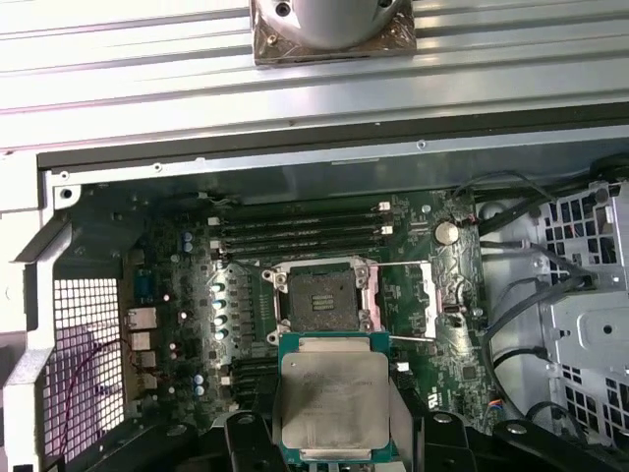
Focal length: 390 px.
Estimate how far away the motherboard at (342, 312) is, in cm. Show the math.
Real span ≈ 29.7 cm
Edge pixels: (133, 319), (484, 308)
Span in pixels = √((484 − 133)² + (319 − 308)²) = 351 px
Distance from the camera = focal length × real span / span in pixels = 390 × 29.7 / 351 = 33.0 cm
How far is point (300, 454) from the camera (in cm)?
15.4
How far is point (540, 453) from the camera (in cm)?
9.4
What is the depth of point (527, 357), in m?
0.349
